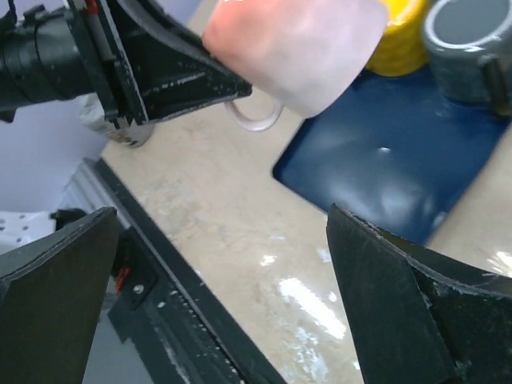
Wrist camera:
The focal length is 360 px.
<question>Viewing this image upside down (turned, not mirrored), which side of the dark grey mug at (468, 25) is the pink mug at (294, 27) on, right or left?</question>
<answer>Right.</answer>
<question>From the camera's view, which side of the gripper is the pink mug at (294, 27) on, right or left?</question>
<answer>Right.</answer>
